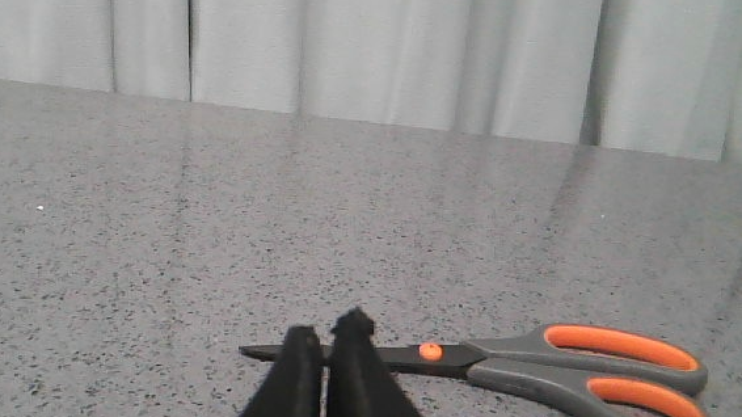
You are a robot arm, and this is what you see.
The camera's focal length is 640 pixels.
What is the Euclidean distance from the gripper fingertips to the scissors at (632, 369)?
approx. 8.5in

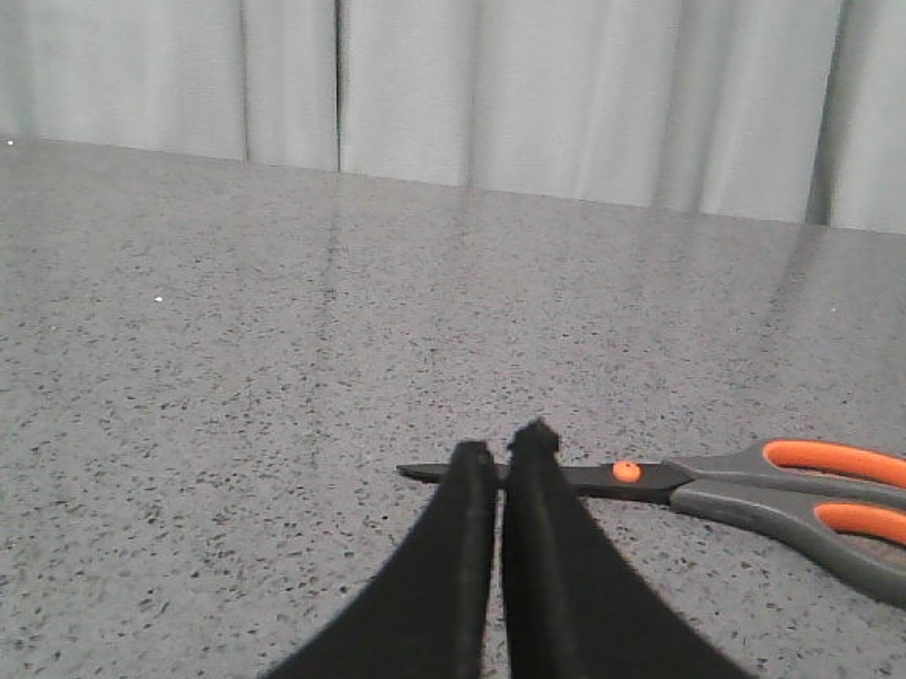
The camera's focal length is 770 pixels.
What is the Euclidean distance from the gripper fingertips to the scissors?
approx. 7.5in

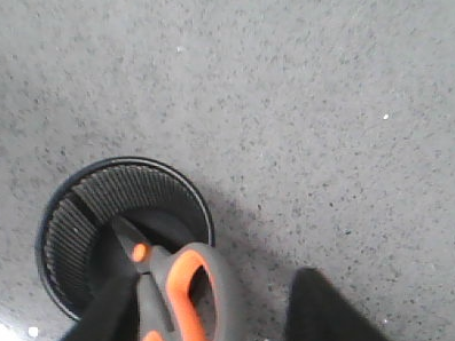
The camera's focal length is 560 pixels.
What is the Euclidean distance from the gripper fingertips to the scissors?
approx. 4.0in

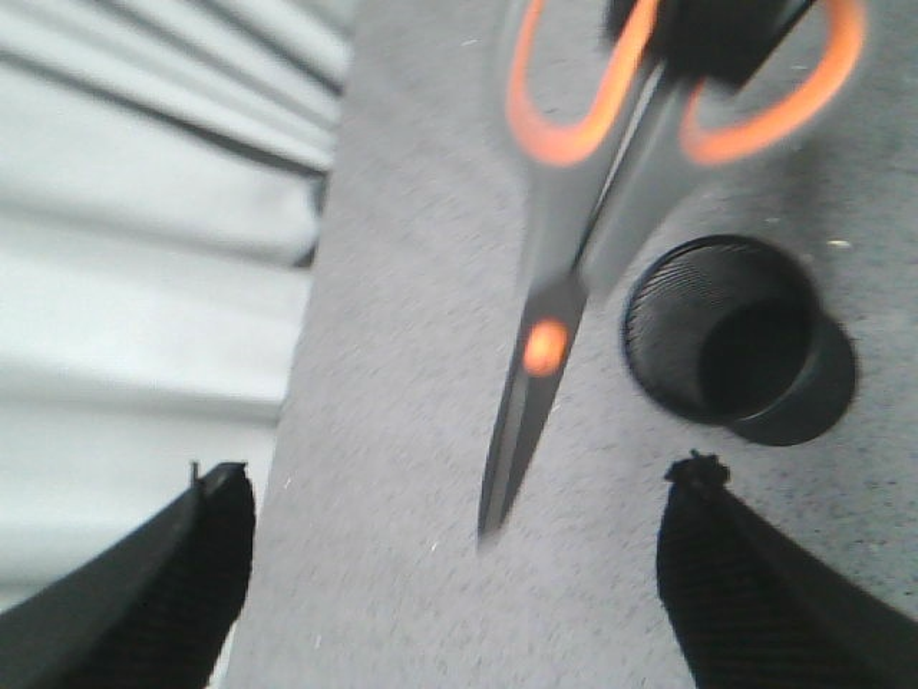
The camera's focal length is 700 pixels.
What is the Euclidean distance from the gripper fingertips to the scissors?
approx. 3.8in

